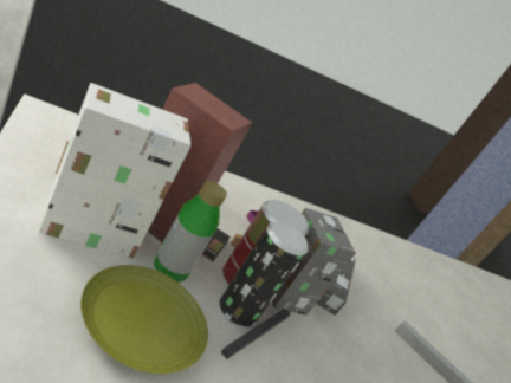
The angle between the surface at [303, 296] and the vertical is 0°.
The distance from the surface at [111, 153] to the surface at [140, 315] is 18.2 cm.
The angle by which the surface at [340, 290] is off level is 1°.
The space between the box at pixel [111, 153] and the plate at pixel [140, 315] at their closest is 2.3 cm.
